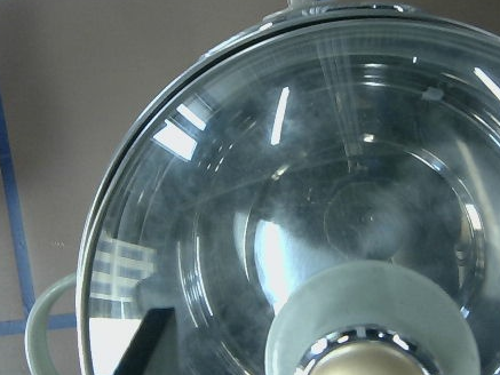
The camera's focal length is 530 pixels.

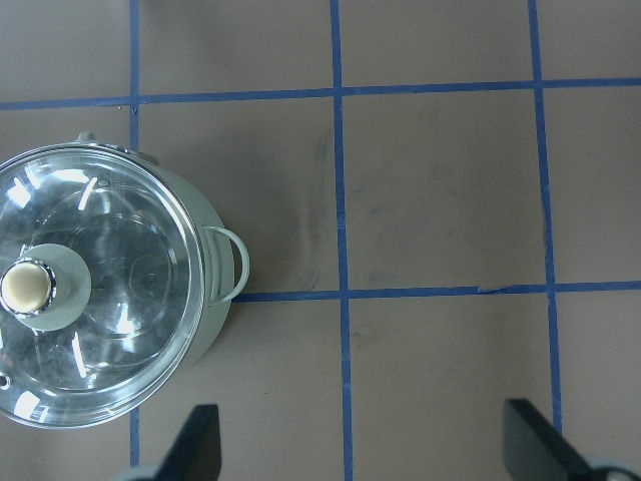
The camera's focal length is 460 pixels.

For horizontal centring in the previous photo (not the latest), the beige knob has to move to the left.
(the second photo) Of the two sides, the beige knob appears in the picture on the left.
